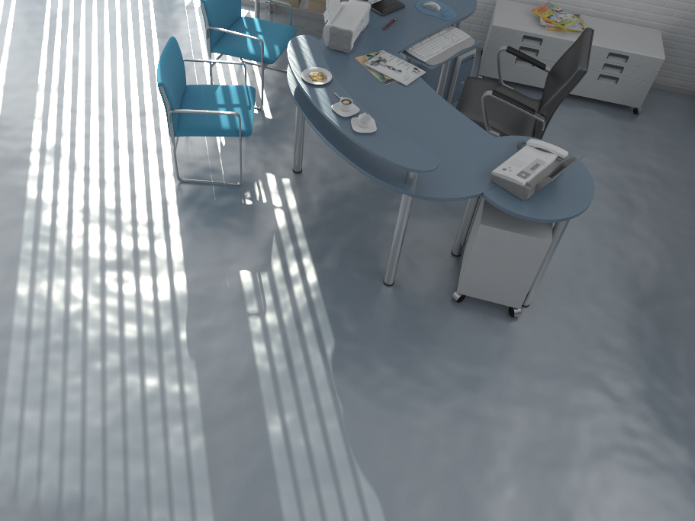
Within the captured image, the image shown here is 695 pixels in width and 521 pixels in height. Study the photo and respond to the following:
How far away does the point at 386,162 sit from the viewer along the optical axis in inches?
123

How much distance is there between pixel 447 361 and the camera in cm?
349

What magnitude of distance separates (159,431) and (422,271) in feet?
5.50

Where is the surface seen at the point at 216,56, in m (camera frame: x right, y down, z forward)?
(-1.00, -1.55, 5.14)

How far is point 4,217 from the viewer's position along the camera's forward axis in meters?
3.85

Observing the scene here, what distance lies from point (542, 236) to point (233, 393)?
167cm

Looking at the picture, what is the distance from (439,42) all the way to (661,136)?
6.42ft

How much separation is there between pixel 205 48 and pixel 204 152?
126cm

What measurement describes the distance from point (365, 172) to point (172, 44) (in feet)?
5.12

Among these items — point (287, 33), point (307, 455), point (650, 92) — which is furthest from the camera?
point (650, 92)

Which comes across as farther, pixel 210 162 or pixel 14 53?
pixel 14 53

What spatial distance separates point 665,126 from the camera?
5.09 metres

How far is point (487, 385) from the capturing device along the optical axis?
3413 millimetres

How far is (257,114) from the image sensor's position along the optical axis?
15.5 feet

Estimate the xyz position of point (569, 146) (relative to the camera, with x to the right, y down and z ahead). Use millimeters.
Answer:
(1572, -811, 4810)

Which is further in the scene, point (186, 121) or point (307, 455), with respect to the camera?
point (186, 121)

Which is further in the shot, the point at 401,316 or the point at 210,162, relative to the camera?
the point at 210,162

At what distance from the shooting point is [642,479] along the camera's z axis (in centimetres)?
316

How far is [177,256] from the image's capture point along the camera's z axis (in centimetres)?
378

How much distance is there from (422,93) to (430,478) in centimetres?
202

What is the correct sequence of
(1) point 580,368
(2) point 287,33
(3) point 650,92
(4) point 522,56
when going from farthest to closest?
(3) point 650,92
(2) point 287,33
(4) point 522,56
(1) point 580,368

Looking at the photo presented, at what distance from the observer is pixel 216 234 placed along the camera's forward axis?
392 cm

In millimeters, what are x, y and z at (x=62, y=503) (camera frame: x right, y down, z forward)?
(-1195, 1016, 2822)
